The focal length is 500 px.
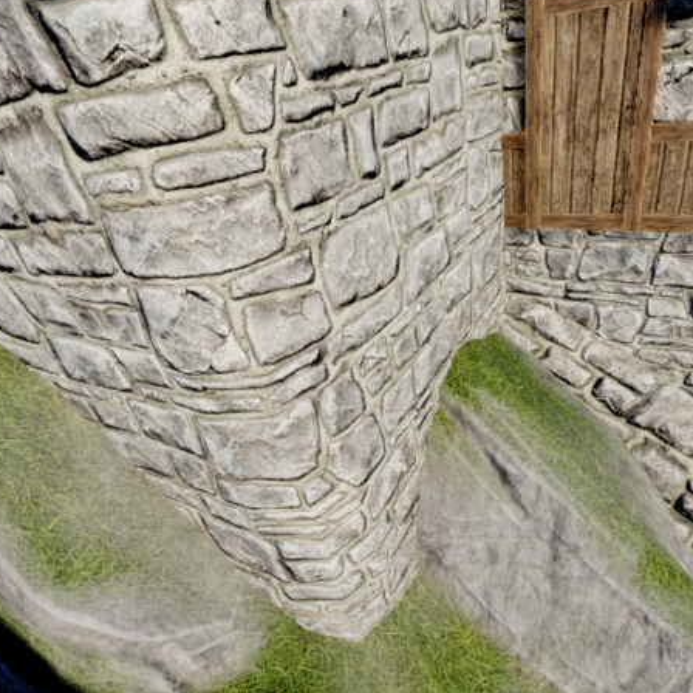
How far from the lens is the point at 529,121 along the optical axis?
16.4 ft

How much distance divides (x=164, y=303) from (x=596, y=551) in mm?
4204

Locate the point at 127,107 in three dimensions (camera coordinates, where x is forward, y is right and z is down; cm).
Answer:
(233, -93, -103)

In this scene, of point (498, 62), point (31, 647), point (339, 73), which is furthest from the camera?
point (498, 62)

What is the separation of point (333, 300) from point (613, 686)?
4.43m

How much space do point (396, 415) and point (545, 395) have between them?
2.16 metres

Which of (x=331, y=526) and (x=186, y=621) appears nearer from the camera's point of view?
(x=331, y=526)

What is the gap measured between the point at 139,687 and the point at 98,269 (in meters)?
3.34

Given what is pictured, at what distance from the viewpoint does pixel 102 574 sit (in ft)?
13.5

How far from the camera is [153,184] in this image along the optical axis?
8.18 feet

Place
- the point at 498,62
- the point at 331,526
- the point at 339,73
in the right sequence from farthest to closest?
1. the point at 498,62
2. the point at 331,526
3. the point at 339,73

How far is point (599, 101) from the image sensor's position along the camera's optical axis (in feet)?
15.1

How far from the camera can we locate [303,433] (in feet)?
10.9

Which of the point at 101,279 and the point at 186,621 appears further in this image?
the point at 186,621

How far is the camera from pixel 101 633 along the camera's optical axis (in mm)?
3973

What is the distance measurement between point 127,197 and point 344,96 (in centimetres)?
136

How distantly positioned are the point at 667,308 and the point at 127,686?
6.24 m

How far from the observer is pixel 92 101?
2.35 metres

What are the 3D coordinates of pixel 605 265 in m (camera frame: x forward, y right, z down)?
(5.31, 2.90, -0.90)

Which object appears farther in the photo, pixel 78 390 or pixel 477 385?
pixel 477 385

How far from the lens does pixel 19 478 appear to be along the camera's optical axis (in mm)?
4175

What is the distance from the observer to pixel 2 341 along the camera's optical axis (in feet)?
14.6

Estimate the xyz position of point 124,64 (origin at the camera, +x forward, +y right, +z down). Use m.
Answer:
(2.24, -0.90, -1.16)
